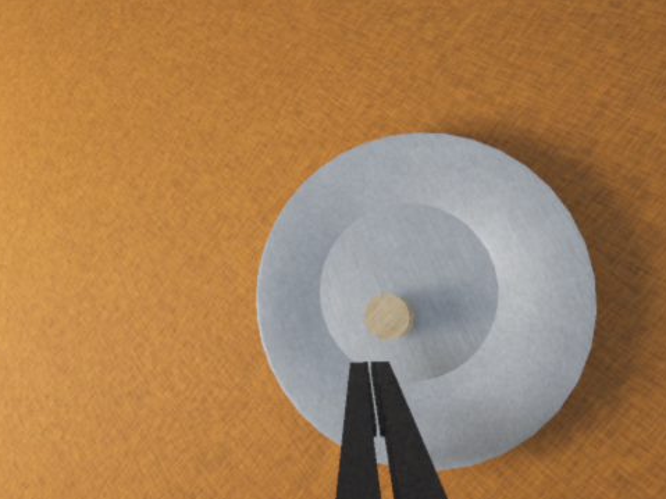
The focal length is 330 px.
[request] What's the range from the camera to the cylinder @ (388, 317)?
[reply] 7.9 in
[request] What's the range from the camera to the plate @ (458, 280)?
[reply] 8.2 in
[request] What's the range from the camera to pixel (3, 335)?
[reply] 15.1 in
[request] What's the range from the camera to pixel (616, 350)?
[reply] 6.9 in
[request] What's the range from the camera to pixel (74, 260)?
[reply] 14.2 in
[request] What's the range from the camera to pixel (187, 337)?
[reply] 11.3 in
